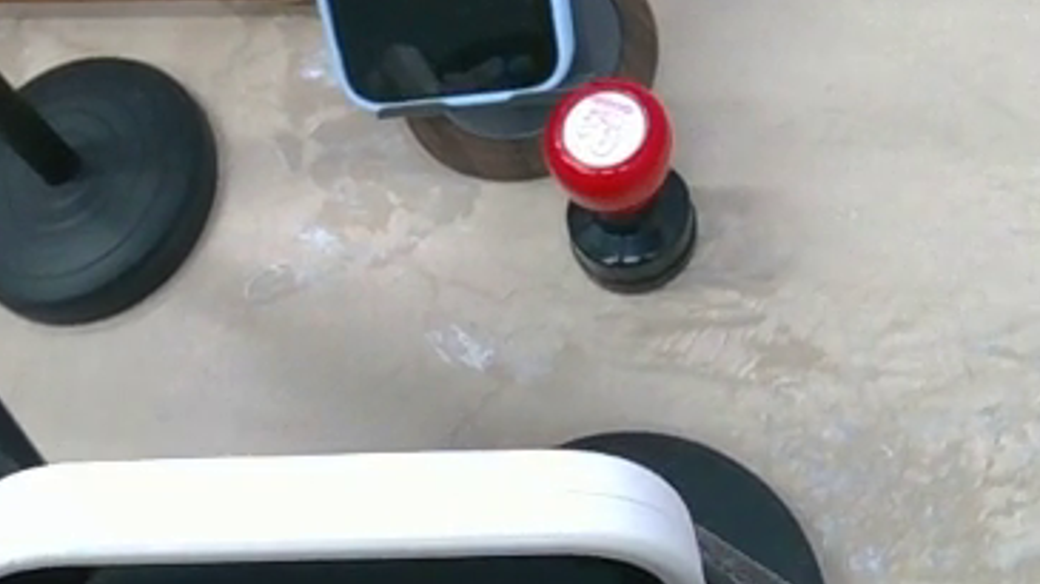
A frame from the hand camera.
Question: Getting the taller stand @ <92, 166> to the red knob means moving it which way on screen, right or left? Answer in JSON.
Answer: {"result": "right"}

Question: The red knob narrower than 3 inches? Answer in JSON.
Answer: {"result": true}

